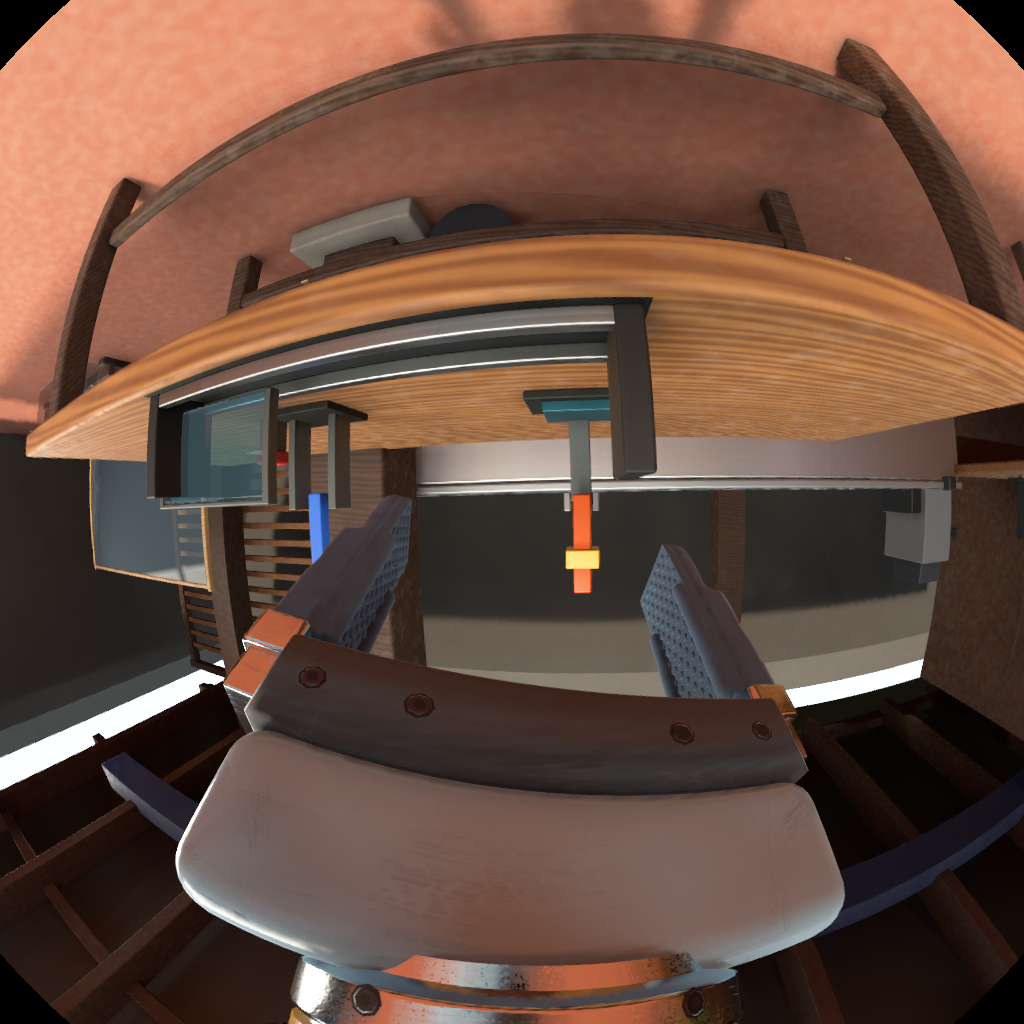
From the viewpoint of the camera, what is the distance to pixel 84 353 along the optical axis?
21.00 inches

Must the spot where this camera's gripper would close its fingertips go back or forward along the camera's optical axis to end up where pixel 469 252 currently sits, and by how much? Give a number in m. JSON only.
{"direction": "forward", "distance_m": 0.112}

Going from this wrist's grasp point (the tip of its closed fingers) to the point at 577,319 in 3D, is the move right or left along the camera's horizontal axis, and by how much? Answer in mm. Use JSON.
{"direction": "right", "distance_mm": 40}

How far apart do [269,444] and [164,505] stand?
0.22 metres

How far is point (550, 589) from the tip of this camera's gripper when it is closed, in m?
4.83

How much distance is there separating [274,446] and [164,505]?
0.22m

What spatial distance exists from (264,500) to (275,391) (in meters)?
0.12

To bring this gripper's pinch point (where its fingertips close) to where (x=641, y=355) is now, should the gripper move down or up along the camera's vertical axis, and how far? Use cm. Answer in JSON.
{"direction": "up", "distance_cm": 12.8}

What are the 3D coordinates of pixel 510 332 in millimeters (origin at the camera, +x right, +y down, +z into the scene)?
(-1, -137, 291)

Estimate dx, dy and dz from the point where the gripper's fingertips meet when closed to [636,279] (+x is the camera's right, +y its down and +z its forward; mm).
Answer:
(80, -180, 94)

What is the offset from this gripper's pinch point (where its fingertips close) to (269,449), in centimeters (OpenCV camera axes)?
(-26.2, -8.1, 22.0)

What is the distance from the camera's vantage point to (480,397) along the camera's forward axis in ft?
1.88

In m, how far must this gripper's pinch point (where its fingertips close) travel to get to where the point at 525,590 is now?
4.86

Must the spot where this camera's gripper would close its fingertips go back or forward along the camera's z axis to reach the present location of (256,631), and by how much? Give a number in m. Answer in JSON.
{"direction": "back", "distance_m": 0.082}

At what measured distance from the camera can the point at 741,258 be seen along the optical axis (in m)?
0.23

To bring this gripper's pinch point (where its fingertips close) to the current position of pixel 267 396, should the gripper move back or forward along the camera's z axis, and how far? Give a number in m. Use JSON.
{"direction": "forward", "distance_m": 0.215}

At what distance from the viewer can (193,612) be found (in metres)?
4.84

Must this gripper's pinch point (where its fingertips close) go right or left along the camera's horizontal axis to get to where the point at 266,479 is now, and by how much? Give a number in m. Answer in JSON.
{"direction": "left", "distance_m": 0.264}

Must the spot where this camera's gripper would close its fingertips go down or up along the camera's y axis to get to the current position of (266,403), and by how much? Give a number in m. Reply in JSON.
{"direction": "up", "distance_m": 0.131}

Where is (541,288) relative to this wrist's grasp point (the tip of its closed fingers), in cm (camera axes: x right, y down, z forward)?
(1.3, -17.4, 10.7)
